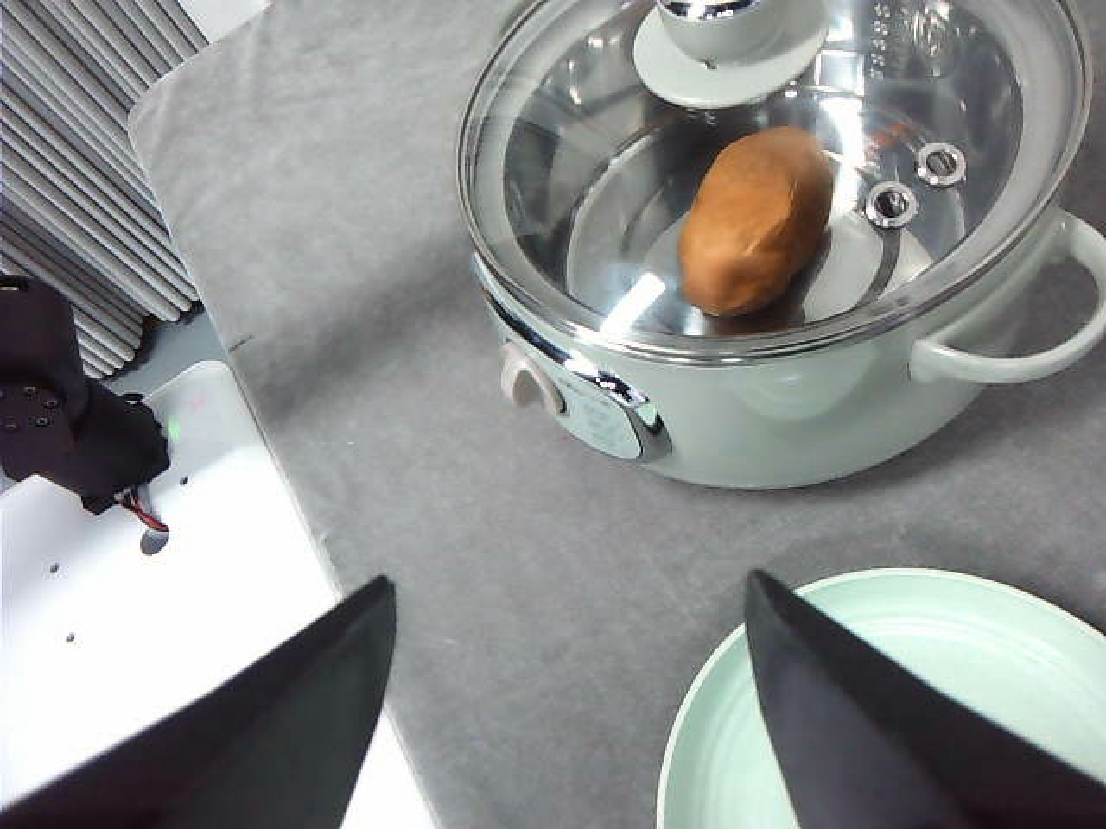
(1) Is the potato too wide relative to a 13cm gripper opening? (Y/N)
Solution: N
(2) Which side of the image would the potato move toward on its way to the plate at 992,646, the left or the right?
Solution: right
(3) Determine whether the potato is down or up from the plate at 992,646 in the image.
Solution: up
